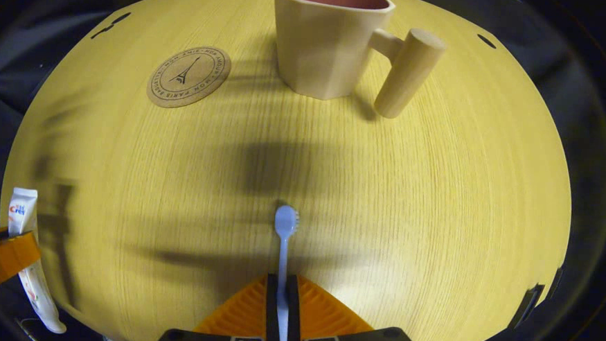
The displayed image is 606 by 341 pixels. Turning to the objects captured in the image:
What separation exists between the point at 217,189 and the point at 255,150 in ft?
0.14

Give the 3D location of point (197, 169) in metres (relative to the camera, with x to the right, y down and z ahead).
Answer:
(-0.082, -0.002, 0.160)

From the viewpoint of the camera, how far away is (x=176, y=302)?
12.3 centimetres

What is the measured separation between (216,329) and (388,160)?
167 mm

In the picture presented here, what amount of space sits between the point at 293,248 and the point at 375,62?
0.709ft

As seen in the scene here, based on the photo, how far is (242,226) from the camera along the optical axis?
14.6 cm

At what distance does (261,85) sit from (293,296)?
186mm

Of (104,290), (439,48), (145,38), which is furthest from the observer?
(145,38)

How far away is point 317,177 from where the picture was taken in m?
0.16

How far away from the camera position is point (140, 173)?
0.516ft

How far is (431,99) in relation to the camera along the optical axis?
0.638 ft

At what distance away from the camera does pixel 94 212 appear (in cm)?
14.1

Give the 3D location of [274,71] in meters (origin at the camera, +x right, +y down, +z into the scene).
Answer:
(-0.024, -0.106, 0.191)

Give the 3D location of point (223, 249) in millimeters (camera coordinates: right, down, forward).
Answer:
(-55, 63, 140)

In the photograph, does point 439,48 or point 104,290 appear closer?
point 439,48

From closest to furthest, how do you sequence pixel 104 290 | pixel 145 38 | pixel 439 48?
pixel 439 48 → pixel 104 290 → pixel 145 38

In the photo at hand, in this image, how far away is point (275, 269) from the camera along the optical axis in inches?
5.39

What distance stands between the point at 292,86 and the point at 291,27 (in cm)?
7.0

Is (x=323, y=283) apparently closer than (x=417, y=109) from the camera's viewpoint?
Yes

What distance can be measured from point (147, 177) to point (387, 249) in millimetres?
202

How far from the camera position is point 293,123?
0.17m

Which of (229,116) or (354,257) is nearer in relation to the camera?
(354,257)

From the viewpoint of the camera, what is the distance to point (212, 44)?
0.688ft
